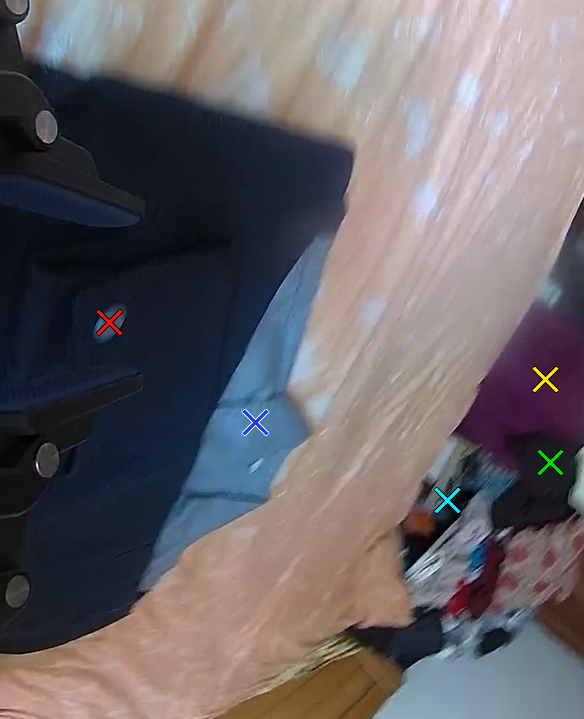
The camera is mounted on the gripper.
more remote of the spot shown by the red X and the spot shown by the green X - the spot shown by the green X
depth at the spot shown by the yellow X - 4 feet
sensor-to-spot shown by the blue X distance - 1 foot
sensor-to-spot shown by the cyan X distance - 5 feet
